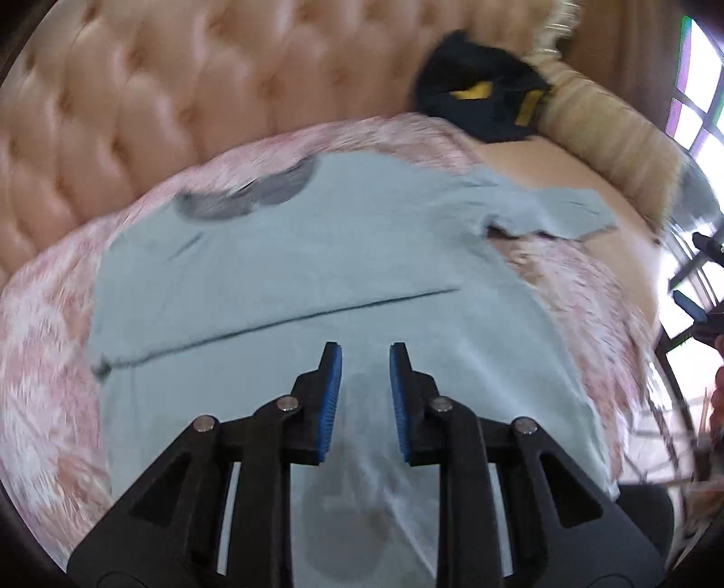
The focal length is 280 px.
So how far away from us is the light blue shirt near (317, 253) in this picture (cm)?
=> Maybe 21.4 centimetres.
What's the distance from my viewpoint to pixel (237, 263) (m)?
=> The depth is 0.203 metres.
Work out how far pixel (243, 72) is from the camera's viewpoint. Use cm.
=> Approximately 30.0 centimetres.
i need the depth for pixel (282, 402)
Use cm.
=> Around 7.9 centimetres.
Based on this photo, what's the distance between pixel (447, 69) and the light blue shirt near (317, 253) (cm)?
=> Approximately 50.3 centimetres.
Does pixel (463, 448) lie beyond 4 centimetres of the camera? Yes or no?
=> yes
